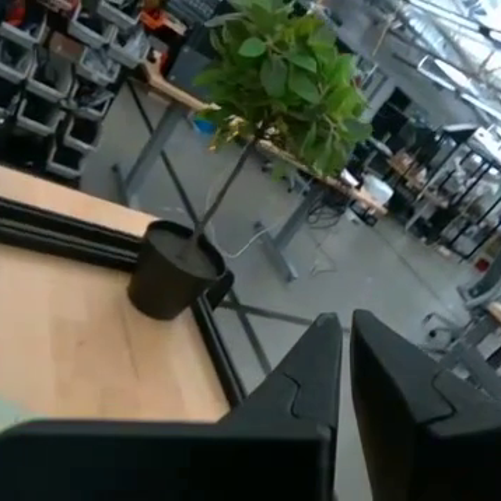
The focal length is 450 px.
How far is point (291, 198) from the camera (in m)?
4.714
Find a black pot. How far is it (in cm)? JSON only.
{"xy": [171, 277], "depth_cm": 56.9}
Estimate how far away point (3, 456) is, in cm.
3.5
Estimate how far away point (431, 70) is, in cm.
480.8
